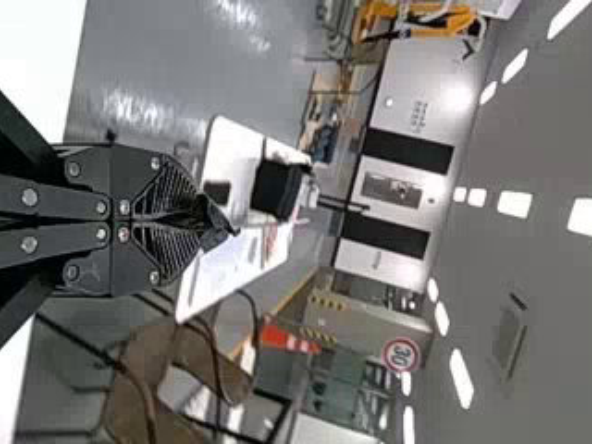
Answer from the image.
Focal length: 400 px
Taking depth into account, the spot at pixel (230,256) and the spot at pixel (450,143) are 27.6 ft apart.
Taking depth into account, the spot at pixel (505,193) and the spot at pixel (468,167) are 10.0 ft apart.
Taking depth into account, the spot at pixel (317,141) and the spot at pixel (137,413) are 12.8 ft apart.
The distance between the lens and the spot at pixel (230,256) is 4.7 ft.
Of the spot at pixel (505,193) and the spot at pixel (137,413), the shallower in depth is the spot at pixel (137,413).
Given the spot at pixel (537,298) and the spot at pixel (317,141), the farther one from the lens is the spot at pixel (317,141).
